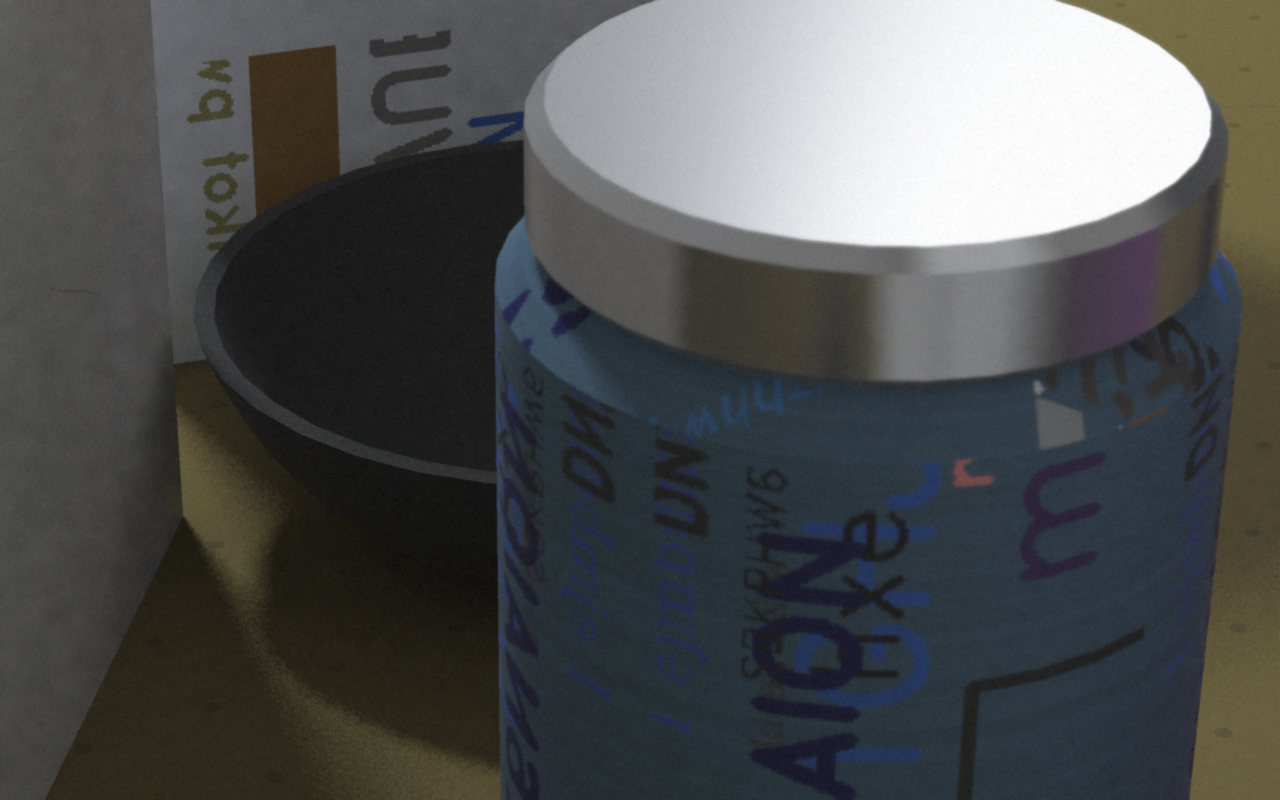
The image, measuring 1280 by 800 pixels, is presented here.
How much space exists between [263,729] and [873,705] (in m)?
0.15

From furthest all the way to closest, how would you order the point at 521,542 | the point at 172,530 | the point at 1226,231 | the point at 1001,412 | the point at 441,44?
the point at 1226,231 → the point at 441,44 → the point at 172,530 → the point at 521,542 → the point at 1001,412

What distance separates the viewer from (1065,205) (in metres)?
0.32

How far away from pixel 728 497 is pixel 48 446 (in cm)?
14.6

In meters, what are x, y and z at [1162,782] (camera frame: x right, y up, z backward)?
(0.054, -0.040, -0.352)

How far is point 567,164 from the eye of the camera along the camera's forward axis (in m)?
0.33

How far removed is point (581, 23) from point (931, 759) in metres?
0.24

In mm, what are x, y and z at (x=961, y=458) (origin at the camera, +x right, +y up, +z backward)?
(30, -5, -315)

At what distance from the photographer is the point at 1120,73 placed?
1.127 ft

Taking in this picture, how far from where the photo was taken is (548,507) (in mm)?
337

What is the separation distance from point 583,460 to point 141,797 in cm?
14.2

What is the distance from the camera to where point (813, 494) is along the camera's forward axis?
31.6 cm

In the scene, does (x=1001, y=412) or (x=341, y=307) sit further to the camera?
(x=341, y=307)

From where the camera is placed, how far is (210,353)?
48.4cm

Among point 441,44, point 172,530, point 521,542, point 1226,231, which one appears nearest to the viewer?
point 521,542

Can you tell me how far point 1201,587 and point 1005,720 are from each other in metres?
0.03

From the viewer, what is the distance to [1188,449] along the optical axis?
1.085 feet

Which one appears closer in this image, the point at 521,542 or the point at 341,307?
the point at 521,542

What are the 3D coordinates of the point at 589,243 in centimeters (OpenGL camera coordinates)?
(-0.5, 1.5, -32.2)

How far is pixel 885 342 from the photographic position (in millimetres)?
311

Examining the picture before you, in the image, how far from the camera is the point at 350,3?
533mm

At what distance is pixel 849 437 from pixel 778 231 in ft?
0.07
